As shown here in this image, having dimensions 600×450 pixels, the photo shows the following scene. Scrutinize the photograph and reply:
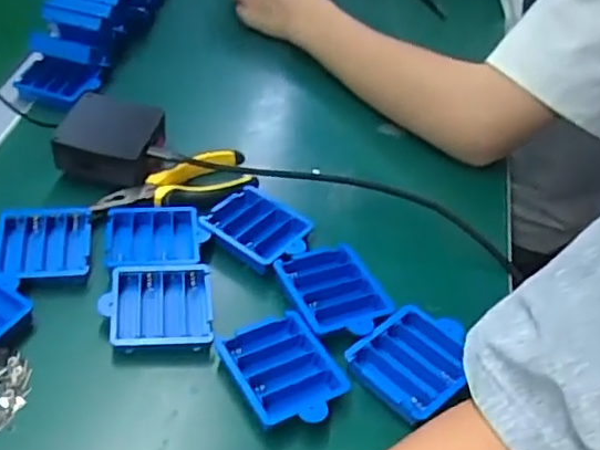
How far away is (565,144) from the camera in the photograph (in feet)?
2.397

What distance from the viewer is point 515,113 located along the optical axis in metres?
0.566

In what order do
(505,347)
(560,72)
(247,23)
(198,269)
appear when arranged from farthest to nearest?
1. (247,23)
2. (560,72)
3. (198,269)
4. (505,347)

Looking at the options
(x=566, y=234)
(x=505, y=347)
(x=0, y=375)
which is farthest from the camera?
(x=566, y=234)

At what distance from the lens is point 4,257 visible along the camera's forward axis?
0.441 metres

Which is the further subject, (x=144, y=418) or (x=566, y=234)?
(x=566, y=234)

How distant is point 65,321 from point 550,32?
0.432 m

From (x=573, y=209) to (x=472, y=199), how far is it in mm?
264

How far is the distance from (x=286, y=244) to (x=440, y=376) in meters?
0.143

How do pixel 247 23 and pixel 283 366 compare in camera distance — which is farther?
pixel 247 23

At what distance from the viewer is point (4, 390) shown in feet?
1.244

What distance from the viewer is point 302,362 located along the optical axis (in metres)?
0.419

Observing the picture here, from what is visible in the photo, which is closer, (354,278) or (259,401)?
(259,401)

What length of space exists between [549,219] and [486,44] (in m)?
0.218

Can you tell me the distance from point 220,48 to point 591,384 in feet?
1.786

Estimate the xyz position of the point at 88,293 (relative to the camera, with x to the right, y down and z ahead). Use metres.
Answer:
(-0.159, 0.051, 0.453)

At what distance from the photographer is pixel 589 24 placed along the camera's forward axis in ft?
1.724

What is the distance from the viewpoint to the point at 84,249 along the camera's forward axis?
457 mm

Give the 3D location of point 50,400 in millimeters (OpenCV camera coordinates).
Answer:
(-163, 115, 387)

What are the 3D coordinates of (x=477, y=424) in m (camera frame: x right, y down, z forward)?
(0.092, 0.106, 0.349)

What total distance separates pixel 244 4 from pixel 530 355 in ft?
1.736

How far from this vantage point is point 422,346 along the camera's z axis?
44.1 centimetres

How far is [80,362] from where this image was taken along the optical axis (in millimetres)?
417
